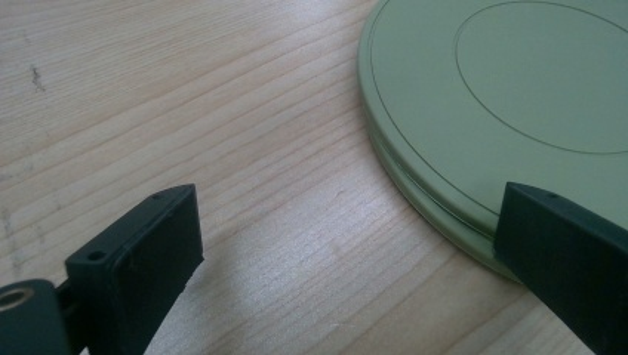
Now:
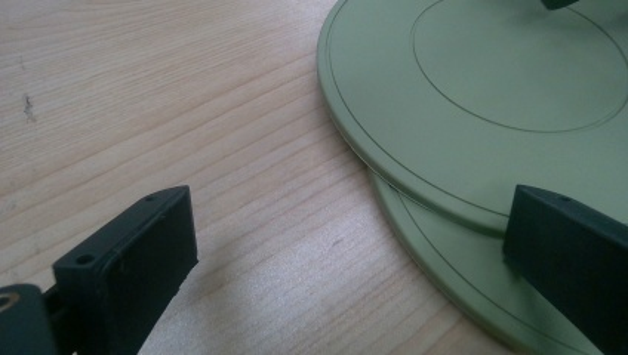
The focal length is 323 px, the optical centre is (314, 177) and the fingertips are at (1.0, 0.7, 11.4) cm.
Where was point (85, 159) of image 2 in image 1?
[97, 123]
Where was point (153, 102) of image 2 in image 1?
[159, 72]
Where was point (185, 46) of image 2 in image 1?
[187, 20]
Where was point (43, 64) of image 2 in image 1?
[46, 37]
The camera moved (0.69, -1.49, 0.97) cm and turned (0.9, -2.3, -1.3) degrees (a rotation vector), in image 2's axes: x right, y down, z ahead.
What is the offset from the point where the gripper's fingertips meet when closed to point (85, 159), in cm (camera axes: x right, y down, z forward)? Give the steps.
In image 1: (97, 123)
Lens distortion: small
With the camera's turn undone = (97, 123) rotated by (-0.9, 2.3, 1.3) degrees = (117, 125)
Parallax in y = 125 - 159 = -34 px
Pixels from centre = 125 - 177 = -52 px
Depth = (focal length · move down - pixels from centre · move ahead) / parallax = (323 · (-1.49) - (-52) · 0.97) / (-34) = (-481.27 - (-50.44)) / (-34) = -430.83 / (-34) = 12.7 cm
Right of the camera = (x - centre x) · depth / focal length = (85 - 314) · 12.7 / 323 = -9.0 cm
Down from the camera = (y - centre y) · depth / focal length = (159 - 177) · 12.7 / 323 = -0.7 cm
From the fingertips = (right, down, depth) - fingertips = (-9.0, -0.7, 12.7) - (1.0, 0.7, 11.4) = (-10.0, -1.4, 1.3) cm
Would the fingertips close on that exact spot? no
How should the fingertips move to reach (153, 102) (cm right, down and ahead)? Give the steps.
In image 1: (159, 72)
Lens distortion: small
With the camera's turn undone = (159, 72) rotated by (-0.9, 2.3, 1.3) degrees = (178, 76)
Parallax in y = 76 - 102 = -26 px
Pixels from centre = 76 - 177 = -101 px
Depth = (focal length · move down - pixels from centre · move ahead) / parallax = (323 · (-1.49) - (-101) · 0.97) / (-26) = (-481.27 - (-97.97)) / (-26) = -383.3 / (-26) = 14.7 cm
Right of the camera = (x - centre x) · depth / focal length = (153 - 314) · 14.7 / 323 = -7.3 cm
Down from the camera = (y - centre y) · depth / focal length = (102 - 177) · 14.7 / 323 = -3.4 cm
From the fingertips = (right, down, depth) - fingertips = (-7.3, -3.4, 14.7) - (1.0, 0.7, 11.4) = (-8.3, -4.1, 3.3) cm
Would the fingertips close on that exact spot? no
